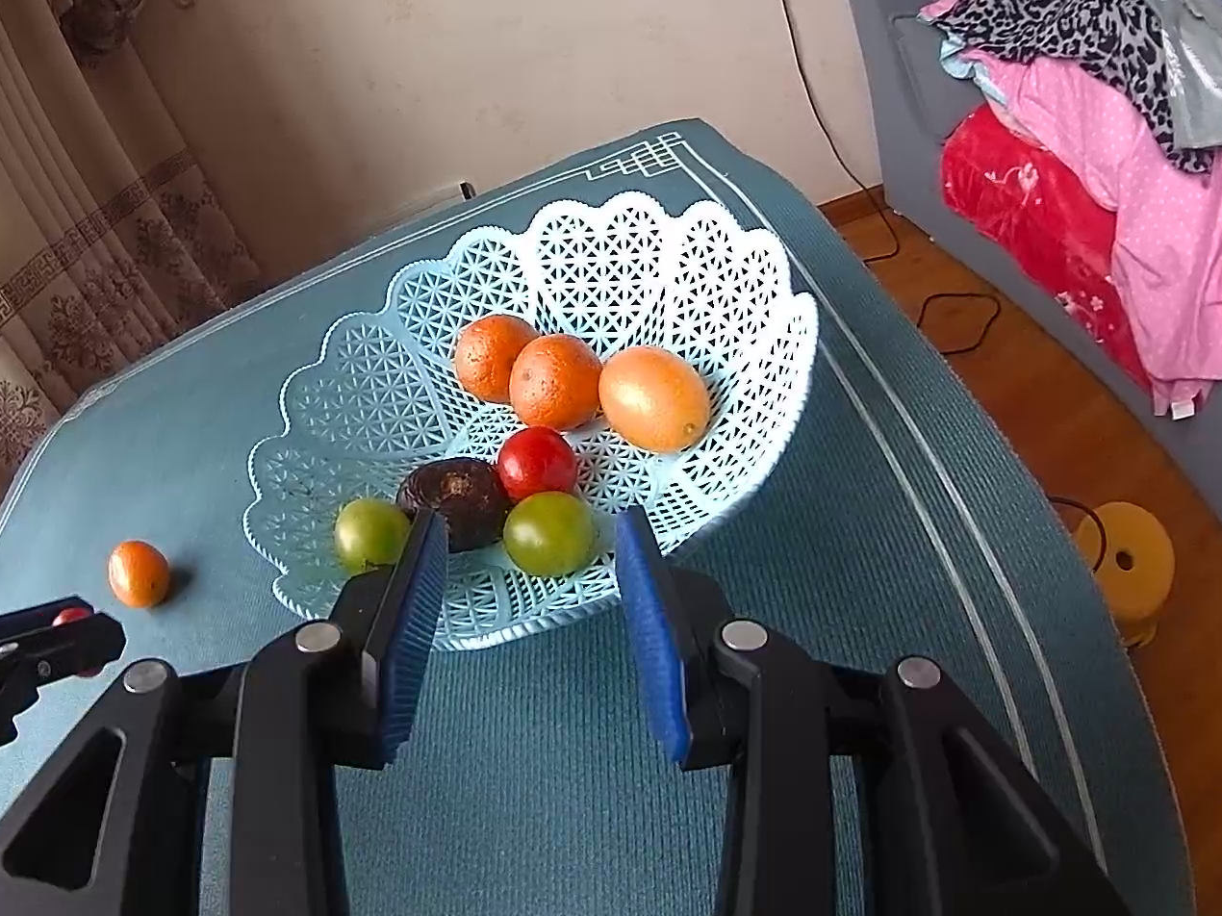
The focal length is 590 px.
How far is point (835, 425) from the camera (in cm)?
19.8
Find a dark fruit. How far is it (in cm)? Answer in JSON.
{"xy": [464, 487], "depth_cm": 20.8}
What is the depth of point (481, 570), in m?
0.20
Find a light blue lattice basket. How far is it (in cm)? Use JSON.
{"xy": [613, 274], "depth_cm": 27.1}
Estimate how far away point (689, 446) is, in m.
0.21
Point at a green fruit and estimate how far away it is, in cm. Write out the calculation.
Position in the image: (548, 530)
Opposite edges: (503, 534), (595, 534)
Size in pixels = 595 − 503 = 92 px
Real size ≈ 2.9 cm
Distance = focal length × real size ÷ size in pixels = 590 × 2.9 ÷ 92 = 18.6 cm
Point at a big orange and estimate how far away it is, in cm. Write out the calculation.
Position in the image: (554, 383)
Opposite edges: (510, 379), (597, 384)
Size in pixels = √((597 − 510)² + (384 − 379)²) = 87 px
Real size ≈ 3.4 cm
Distance = focal length × real size ÷ size in pixels = 590 × 3.4 ÷ 87 = 23.1 cm
